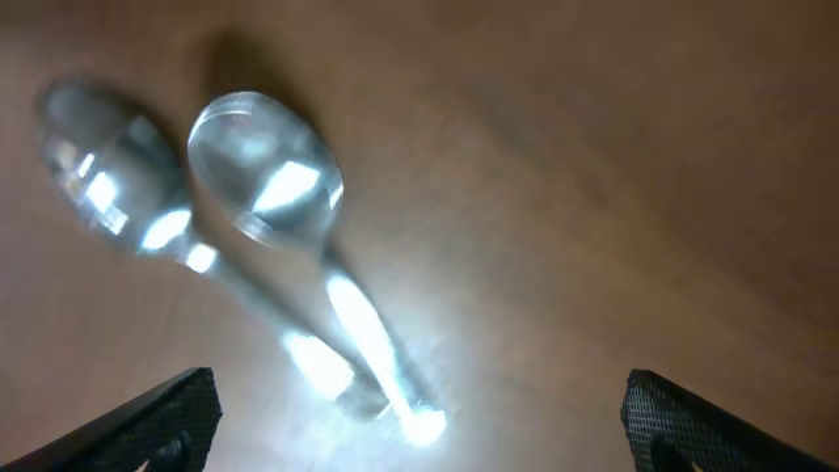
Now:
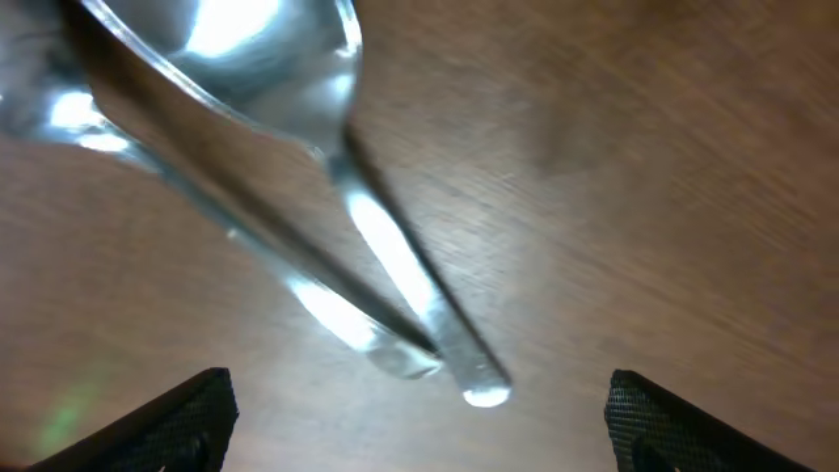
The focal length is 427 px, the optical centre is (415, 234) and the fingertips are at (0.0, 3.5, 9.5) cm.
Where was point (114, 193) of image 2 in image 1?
[169, 287]
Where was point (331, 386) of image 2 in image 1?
[305, 434]
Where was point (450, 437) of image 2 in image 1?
out of view
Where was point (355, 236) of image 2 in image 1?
[332, 306]
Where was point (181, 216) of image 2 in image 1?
[213, 301]
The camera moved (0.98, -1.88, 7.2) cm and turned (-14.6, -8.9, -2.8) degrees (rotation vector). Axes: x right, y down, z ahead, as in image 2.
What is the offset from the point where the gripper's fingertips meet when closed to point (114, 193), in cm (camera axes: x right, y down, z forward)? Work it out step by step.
In image 1: (169, 287)
Lens distortion: small
Without the rotation = (169, 287) rotated by (14.6, 8.9, 2.8) degrees = (251, 168)
Parallax in x = 251 - 114 = 137 px
Pixels from centre = 251 - 415 = -164 px
Depth = (focal length · move right - pixels from centre · move ahead) / parallax = (427 · 0.98 - (-164) · 7.2) / 137 = (418.46 - (-1180.8)) / 137 = 1599.26 / 137 = 11.7 cm
Right of the camera ≈ -8.4 cm
Down from the camera ≈ -1.1 cm
From the fingertips = (right, down, depth) - fingertips = (-8.4, -1.1, 11.7) - (0.0, 3.5, 9.5) = (-8.4, -4.6, 2.2) cm
Between the fingers? no
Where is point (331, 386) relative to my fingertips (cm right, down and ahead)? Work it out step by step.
In image 1: (305, 434)
Lens distortion: small
Without the rotation = (305, 434) rotated by (14.6, 8.9, 2.8) degrees = (373, 306)
Parallax in y = 306 - 386 = -80 px
Pixels from centre = 306 - 234 = 72 px
Depth = (focal length · move down - pixels from centre · move ahead) / parallax = (427 · (-1.88) - 72 · 7.2) / (-80) = (-802.76 - 518.4) / (-80) = -1321.16 / (-80) = 16.5 cm
Right of the camera = (x - centre x) · depth / focal length = (331 - 415) · 16.5 / 427 = -3.2 cm
Down from the camera = (y - centre y) · depth / focal length = (386 - 234) · 16.5 / 427 = 5.9 cm
From the fingertips = (right, down, depth) - fingertips = (-3.2, 5.9, 16.5) - (0.0, 3.5, 9.5) = (-3.2, 2.4, 7.0) cm
Between the fingers? no
